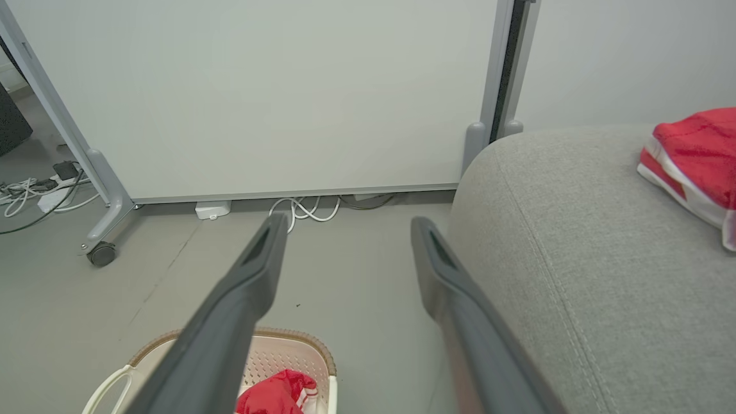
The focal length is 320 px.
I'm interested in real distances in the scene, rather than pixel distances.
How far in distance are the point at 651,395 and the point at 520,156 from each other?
27.4 cm

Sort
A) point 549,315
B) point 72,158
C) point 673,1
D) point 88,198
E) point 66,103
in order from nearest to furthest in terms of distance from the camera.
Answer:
point 549,315
point 673,1
point 66,103
point 88,198
point 72,158

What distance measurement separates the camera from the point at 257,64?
2.054ft

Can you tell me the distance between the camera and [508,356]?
0.062 m

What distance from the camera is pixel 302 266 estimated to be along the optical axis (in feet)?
2.370

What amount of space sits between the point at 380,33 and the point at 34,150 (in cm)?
190.2

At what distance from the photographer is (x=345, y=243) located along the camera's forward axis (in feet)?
2.537

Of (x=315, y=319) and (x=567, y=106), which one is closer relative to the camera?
(x=315, y=319)

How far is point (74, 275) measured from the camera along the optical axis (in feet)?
2.405

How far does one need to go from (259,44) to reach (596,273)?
64.5cm

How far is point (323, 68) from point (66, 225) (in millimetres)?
956

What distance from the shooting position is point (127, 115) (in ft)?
2.280

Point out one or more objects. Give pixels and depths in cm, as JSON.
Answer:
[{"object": "basket", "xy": [292, 361], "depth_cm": 45.5}, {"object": "seat", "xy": [583, 248], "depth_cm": 26.0}]

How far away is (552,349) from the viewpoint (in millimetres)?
225

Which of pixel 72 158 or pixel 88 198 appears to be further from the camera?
pixel 72 158

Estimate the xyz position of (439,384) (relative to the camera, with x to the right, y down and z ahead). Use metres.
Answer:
(0.115, 0.287, 0.507)

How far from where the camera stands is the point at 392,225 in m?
0.818

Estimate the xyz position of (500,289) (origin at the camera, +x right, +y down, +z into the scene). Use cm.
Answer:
(12.4, 7.8, 30.1)
